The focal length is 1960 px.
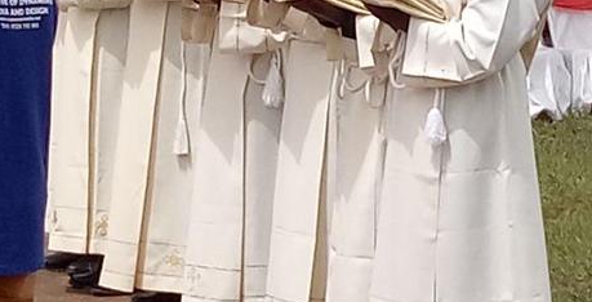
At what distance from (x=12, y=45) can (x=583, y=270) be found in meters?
3.89

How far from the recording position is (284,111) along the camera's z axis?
6873 millimetres

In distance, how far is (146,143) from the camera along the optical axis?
7.84 meters

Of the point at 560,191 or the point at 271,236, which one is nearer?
the point at 271,236

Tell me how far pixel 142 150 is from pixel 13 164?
9.73 ft

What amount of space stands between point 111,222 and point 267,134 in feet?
3.64

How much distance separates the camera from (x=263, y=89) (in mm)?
7026

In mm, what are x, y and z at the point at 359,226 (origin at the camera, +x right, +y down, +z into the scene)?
(197, 235, 6129)

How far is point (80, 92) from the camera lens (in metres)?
8.17

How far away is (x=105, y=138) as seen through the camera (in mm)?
8133

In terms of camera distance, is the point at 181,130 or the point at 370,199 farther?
the point at 181,130

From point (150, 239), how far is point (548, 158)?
154 inches

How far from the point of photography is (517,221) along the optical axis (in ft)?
18.4

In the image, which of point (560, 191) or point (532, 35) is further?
point (560, 191)

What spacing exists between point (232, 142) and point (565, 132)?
5.35 metres

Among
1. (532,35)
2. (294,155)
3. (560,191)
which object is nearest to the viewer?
(532,35)

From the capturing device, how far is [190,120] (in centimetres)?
760

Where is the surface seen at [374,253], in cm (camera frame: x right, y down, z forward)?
(24, 31, 600)

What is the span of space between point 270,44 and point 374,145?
34.4 inches

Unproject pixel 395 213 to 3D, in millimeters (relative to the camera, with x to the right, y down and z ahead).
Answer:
(291, 183, 5758)

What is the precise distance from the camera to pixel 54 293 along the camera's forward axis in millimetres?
8153

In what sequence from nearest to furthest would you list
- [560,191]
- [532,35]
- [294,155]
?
[532,35], [294,155], [560,191]

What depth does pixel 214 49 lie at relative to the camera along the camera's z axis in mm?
7230
